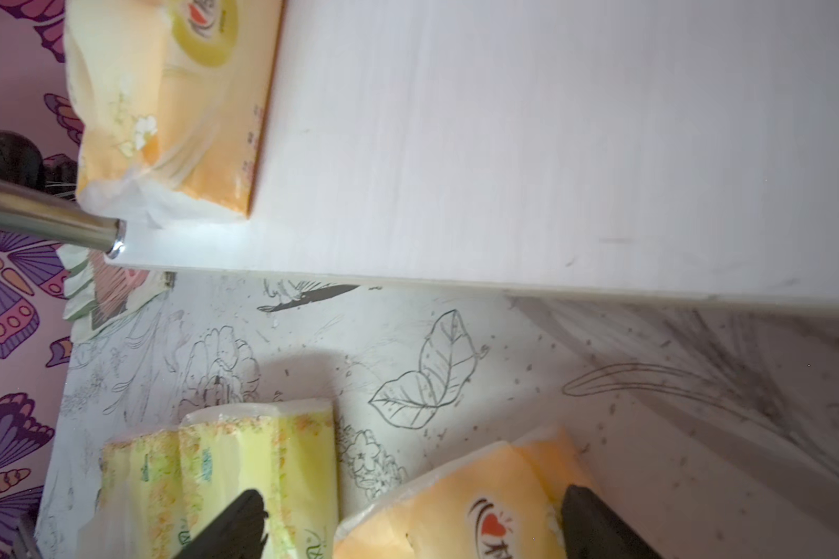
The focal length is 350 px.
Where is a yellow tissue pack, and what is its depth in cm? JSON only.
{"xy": [168, 64], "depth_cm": 12.4}
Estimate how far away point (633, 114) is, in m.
0.08
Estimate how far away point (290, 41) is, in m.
0.15
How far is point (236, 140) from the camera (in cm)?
14.5
